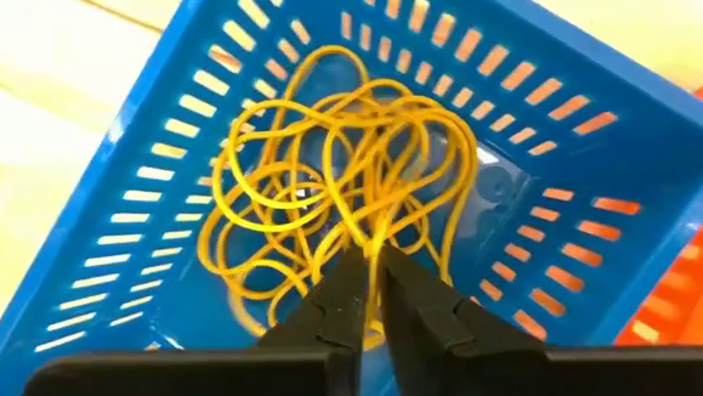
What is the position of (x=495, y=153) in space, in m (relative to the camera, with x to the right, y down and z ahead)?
(0.047, -0.015, 0.131)

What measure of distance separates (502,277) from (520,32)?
0.234 feet

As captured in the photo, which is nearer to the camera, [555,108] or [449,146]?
[555,108]

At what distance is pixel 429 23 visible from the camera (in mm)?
97

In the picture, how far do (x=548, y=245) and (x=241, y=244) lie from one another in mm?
99

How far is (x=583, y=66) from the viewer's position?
0.08 m

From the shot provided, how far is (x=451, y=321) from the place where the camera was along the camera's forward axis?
6.6 centimetres

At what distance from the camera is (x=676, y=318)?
8.3 centimetres

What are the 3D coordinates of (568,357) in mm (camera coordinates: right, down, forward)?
(19, 14, 35)

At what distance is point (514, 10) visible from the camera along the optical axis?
0.08m

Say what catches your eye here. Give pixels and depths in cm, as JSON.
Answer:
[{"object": "blue tray", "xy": [562, 143], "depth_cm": 10.7}]

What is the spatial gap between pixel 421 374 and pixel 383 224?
2.36 inches

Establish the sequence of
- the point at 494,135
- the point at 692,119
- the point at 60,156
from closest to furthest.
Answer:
the point at 692,119 → the point at 494,135 → the point at 60,156

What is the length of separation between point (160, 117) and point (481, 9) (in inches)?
3.00

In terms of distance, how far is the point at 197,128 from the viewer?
10.8 centimetres

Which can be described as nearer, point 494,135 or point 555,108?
point 555,108

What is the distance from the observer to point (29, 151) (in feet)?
0.50

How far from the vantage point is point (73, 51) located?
150 millimetres
